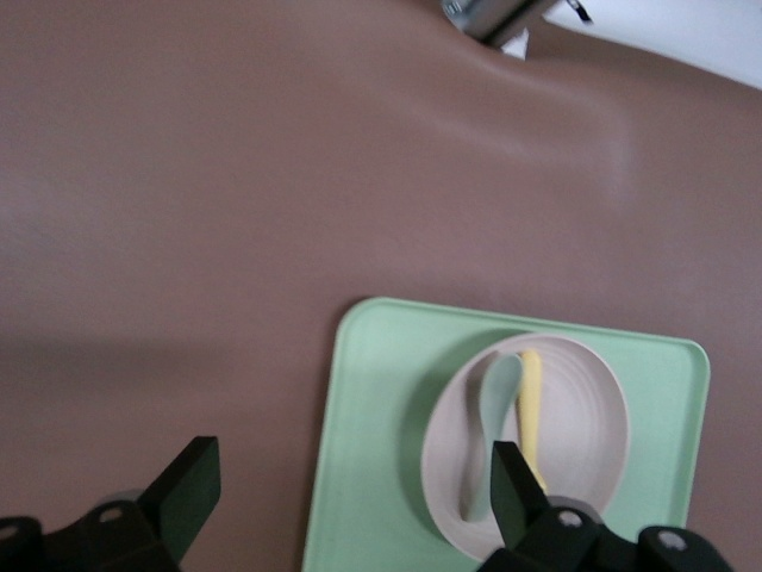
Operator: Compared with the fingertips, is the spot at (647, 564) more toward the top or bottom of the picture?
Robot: The spot at (647, 564) is nearer the bottom of the picture than the fingertips.
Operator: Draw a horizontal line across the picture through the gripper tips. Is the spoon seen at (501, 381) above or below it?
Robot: In the picture, the spoon seen at (501, 381) is above the gripper tips.
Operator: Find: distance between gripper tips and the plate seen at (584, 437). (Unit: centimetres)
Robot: I'd put it at 31.2 cm.
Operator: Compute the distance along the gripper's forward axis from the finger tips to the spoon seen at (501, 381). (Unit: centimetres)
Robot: 20.2 cm from the fingertips.
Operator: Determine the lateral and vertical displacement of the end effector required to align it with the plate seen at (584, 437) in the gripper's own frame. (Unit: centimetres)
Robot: It's 18.6 cm to the right and 8.8 cm down.
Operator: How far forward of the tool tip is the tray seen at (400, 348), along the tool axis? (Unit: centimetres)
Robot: Estimated 19.6 cm.
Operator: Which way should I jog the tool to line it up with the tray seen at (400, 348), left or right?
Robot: I'm going with right.
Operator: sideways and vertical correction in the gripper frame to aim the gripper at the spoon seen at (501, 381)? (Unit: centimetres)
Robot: In gripper coordinates, pointing the fingers straight at the spoon seen at (501, 381) calls for a shift of 10.3 cm to the right and 2.8 cm down.
